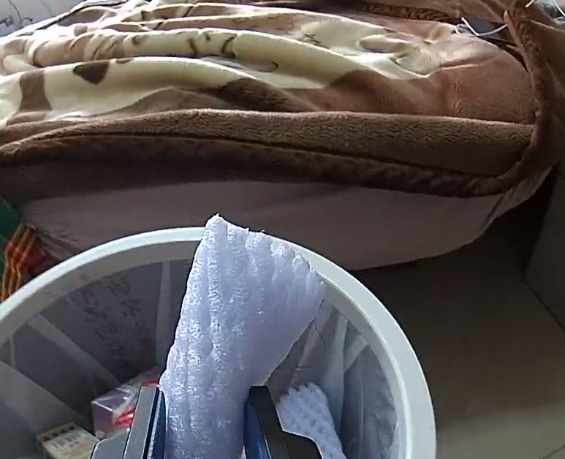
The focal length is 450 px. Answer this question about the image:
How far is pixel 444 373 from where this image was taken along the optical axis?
73.9 cm

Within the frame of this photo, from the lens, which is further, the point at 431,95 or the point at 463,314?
the point at 463,314

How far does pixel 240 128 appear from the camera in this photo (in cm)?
48.6

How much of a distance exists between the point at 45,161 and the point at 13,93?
39.6cm

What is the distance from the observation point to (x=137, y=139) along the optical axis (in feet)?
1.50

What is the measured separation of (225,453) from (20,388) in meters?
0.19

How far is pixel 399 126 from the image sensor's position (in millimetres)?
518

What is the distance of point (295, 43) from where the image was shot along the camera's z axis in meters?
0.62

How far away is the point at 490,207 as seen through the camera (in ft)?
2.00

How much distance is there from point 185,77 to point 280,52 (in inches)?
5.64

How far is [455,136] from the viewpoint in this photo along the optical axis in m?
0.52

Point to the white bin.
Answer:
[408,382]

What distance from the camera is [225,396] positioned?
100mm

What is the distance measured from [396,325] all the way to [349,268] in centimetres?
43.5

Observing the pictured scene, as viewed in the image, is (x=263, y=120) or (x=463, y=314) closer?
(x=263, y=120)

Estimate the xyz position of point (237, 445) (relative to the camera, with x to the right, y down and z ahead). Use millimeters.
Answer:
(-10, 51, 98)

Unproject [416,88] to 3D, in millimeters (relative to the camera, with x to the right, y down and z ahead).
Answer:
(194, -202, 602)

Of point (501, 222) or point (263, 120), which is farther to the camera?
point (501, 222)

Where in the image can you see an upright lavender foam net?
[228, 382]
